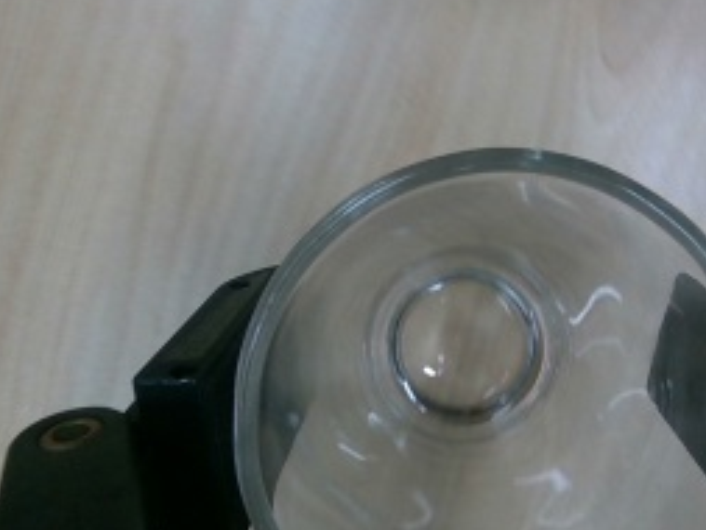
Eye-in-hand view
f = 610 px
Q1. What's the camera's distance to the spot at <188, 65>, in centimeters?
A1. 19.5 cm

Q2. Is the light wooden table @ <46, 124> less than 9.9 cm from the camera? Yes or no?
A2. no

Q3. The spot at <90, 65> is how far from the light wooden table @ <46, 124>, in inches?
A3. 0.9 in

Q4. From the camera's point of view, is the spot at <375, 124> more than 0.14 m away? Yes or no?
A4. yes

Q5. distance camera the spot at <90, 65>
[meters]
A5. 0.200 m

